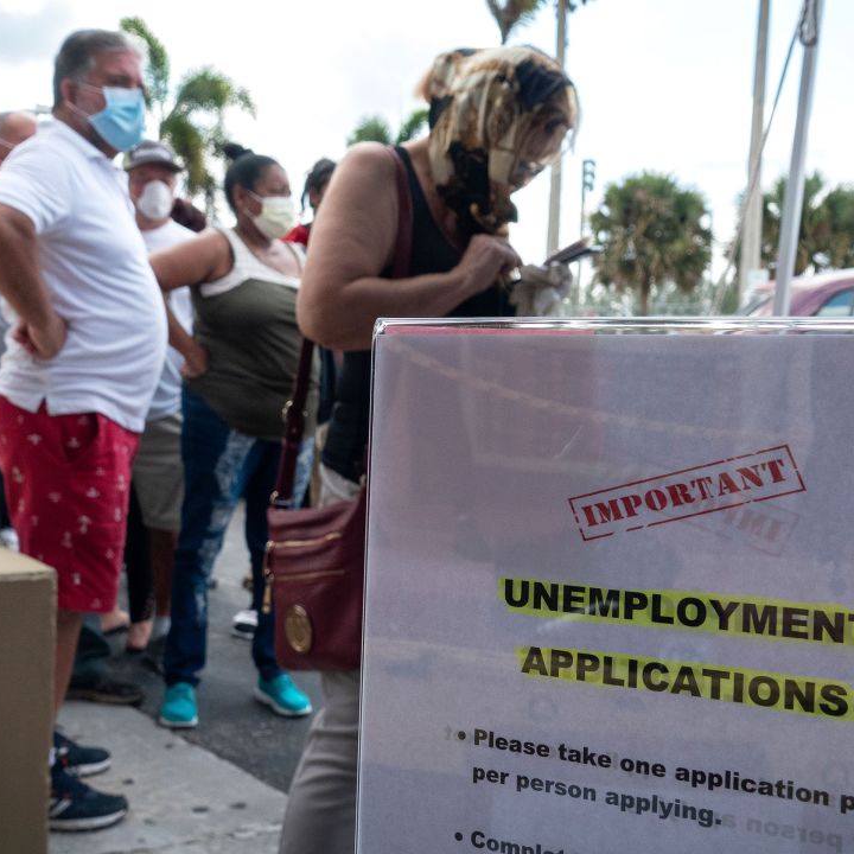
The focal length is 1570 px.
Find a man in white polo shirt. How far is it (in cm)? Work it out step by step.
Position in the image: (72, 346)
Edges: (67, 827), (84, 31)
Apparent span = √((84 - 67)² + (827 - 31)²) = 796 px
Real span ≈ 168.7 cm
Depth = focal length × real span / apparent span = 1570 × 168.7 / 796 = 332.7 cm
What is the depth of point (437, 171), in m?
2.540
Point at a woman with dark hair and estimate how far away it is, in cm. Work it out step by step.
Position in the image: (235, 415)
Edges: (193, 725), (248, 151)
Apparent span = √((248 - 193)² + (725 - 151)²) = 577 px
Real span ≈ 163.1 cm
Depth = focal length × real span / apparent span = 1570 × 163.1 / 577 = 443.8 cm
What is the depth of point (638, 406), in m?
1.497
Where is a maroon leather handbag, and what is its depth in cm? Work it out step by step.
Position in the image: (323, 533)
Edges: (300, 669), (390, 154)
Apparent span = √((390 - 300)² + (669 - 154)²) = 523 px
Real span ≈ 76.9 cm
Depth = focal length × real span / apparent span = 1570 × 76.9 / 523 = 230.8 cm
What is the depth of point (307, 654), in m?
2.301
